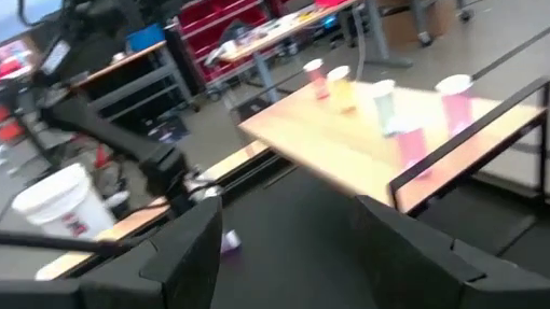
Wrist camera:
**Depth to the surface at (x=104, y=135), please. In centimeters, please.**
~66.3 centimeters.

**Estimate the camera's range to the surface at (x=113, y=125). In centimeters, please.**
~68.0 centimeters.

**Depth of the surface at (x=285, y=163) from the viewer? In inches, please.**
~30.1 inches.

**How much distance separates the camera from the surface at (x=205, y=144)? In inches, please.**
~130.3 inches.

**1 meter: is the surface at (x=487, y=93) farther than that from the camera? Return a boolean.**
True

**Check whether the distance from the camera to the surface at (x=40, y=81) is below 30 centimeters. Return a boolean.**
False

